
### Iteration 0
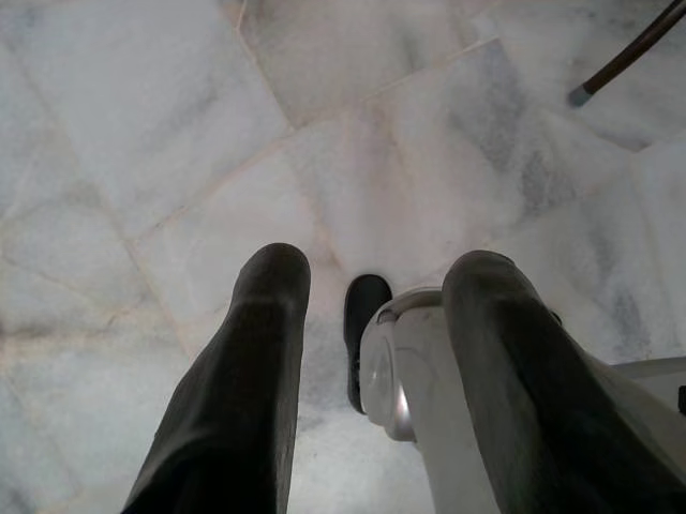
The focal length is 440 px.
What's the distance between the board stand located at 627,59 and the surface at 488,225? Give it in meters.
0.272

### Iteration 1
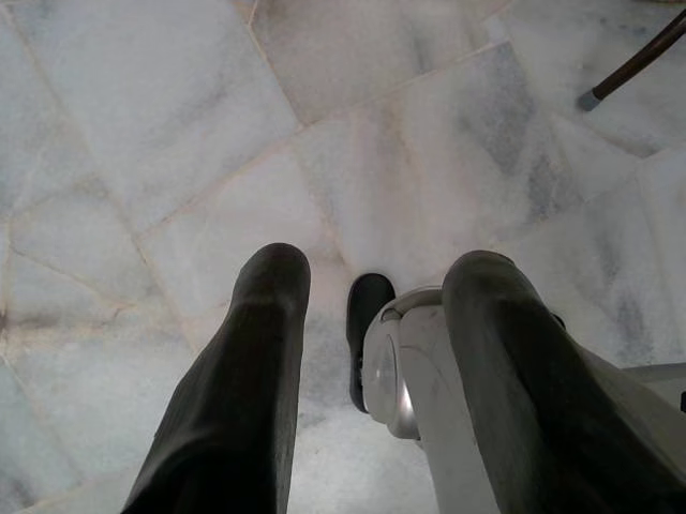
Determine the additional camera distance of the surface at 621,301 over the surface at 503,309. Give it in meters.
0.573
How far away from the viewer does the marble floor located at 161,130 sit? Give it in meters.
0.631
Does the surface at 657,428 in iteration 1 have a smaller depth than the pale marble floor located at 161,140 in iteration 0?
yes
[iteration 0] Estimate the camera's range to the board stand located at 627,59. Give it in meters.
0.557
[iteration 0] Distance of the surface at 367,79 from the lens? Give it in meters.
0.637
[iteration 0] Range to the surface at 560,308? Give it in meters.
0.646
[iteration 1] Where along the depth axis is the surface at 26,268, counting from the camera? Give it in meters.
0.628
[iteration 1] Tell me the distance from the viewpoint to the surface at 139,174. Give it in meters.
0.630
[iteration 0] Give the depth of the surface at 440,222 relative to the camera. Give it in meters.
0.639
